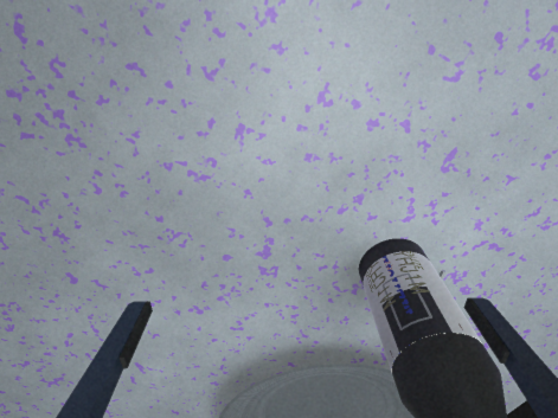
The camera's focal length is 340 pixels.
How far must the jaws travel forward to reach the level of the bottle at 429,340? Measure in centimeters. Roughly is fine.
Estimated 3 cm.

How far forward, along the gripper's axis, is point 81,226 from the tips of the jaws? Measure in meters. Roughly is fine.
0.11 m forward.

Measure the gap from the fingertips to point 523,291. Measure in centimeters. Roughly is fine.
My estimate: 23 cm.

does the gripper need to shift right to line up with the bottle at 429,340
Yes.

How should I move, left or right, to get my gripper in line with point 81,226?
It's left for point 81,226.

